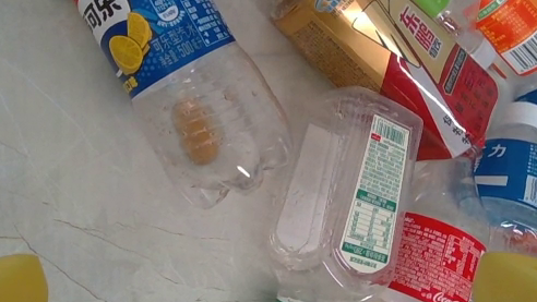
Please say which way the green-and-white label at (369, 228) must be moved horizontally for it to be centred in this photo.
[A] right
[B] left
[B] left
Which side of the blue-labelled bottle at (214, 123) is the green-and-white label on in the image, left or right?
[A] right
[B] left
[A] right
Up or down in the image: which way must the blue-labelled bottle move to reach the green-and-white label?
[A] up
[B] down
[B] down
